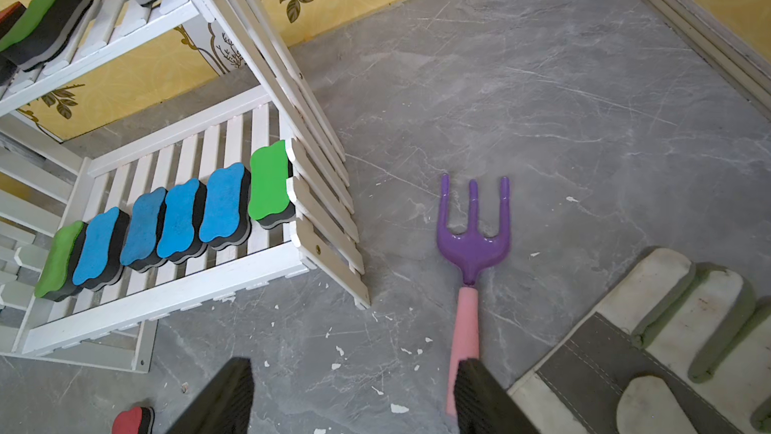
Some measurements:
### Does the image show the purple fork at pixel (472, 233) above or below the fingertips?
In the image, the purple fork at pixel (472, 233) is above the fingertips.

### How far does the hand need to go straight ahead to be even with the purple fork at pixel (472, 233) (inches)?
I'd say 9.2in.

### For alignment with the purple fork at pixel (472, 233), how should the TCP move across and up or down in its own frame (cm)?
You'd move 12.8cm right and 11.6cm down.

